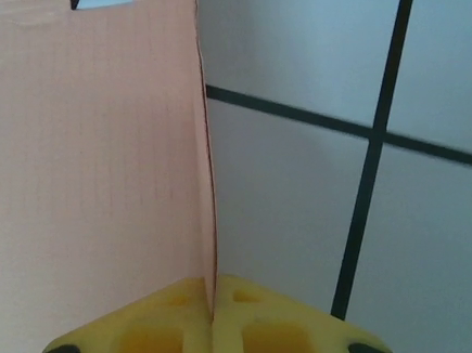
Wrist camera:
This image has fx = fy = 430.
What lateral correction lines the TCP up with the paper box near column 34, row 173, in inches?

Left: 2.0 inches

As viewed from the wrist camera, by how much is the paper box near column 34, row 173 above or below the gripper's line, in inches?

Up: 0.4 inches

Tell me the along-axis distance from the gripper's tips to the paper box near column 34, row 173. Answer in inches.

1.5 inches

